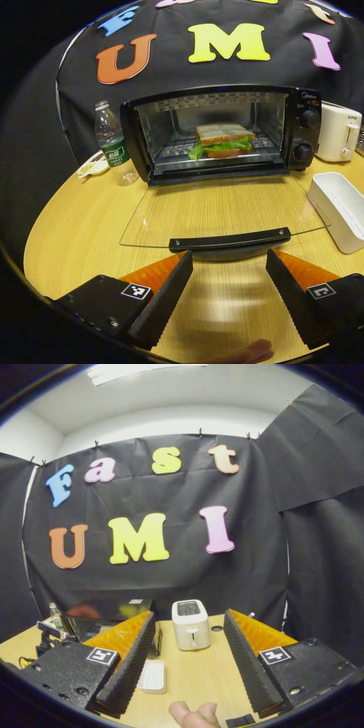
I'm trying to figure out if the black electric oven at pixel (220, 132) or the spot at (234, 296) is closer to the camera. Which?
spot at (234, 296)
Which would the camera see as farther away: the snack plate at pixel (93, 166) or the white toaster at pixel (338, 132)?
snack plate
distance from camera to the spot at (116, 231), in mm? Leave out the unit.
255
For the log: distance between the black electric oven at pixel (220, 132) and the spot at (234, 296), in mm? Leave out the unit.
281
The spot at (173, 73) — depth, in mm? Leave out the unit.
524
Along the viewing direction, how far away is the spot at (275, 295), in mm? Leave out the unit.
112
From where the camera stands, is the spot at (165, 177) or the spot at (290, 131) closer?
spot at (290, 131)
